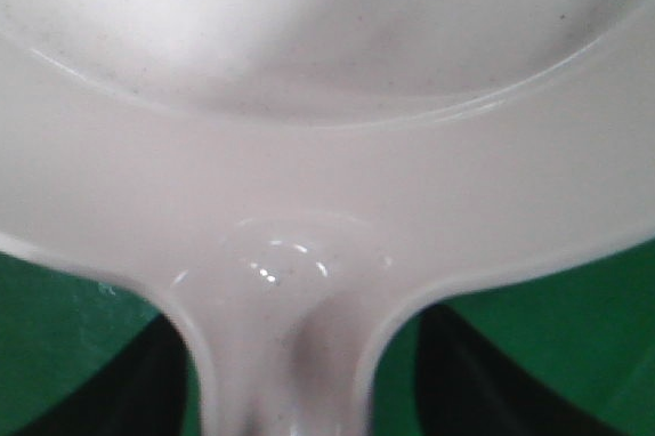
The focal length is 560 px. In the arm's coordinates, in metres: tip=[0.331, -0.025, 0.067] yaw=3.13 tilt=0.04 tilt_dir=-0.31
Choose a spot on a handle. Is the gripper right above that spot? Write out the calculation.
Handle: at (282, 413)
Going straight down, the gripper lands at: (304, 347)
Error right in the picture ≈ -0.003 m
Error up in the picture ≈ 0.005 m, after correcting for the viewing angle (in raw pixels, the point is below the landing spot)
Picture right, in the arm's axes = (cos(yaw), sin(yaw)) = (cos(3.13), sin(3.13)) = (-1.000, 0.012)
Picture up, in the arm's axes = (-sin(yaw), cos(yaw)) = (-0.012, -1.000)
Move = error right × picture right + error up × picture up = -0.003 × (-1.000, 0.012) + 0.005 × (-0.012, -1.000) = (0.003, -0.005) m
Target = tip + move = (0.331, -0.025) + (0.003, -0.005) = (0.334, -0.030) m
Length of the move = √(0.003² + (-0.005)²) = 0.006 m
Lined up (within 0.02 m)? 0.006 < 0.02, so yes
